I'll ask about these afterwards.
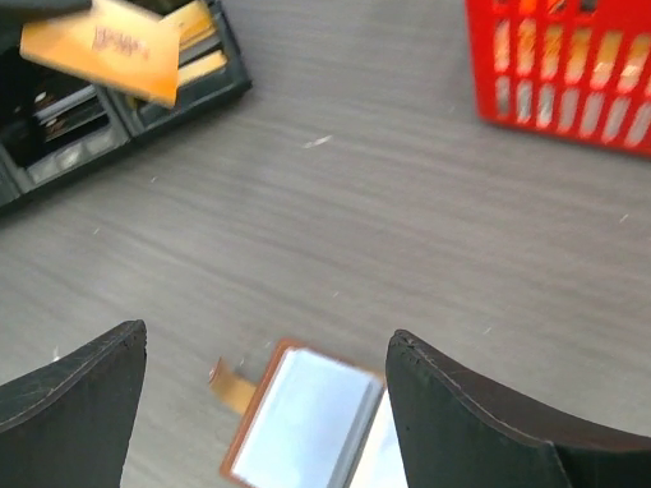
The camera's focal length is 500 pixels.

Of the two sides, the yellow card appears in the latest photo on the left.
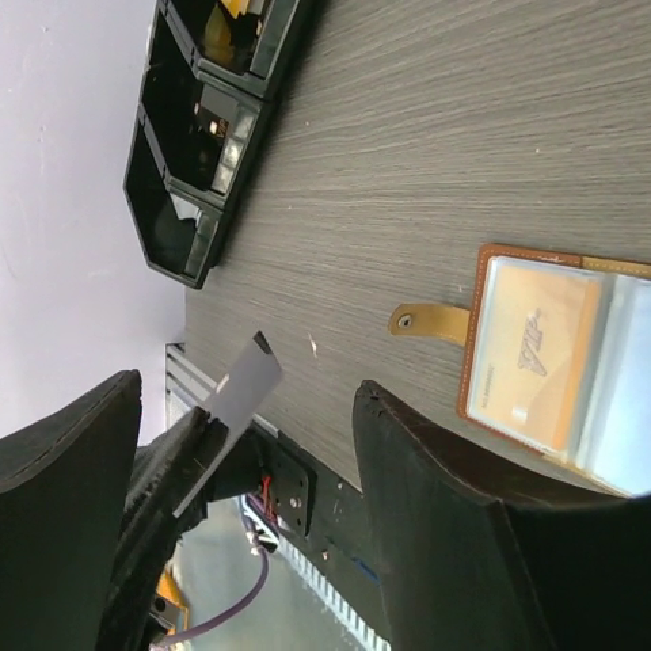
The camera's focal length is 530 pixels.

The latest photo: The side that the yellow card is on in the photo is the right.
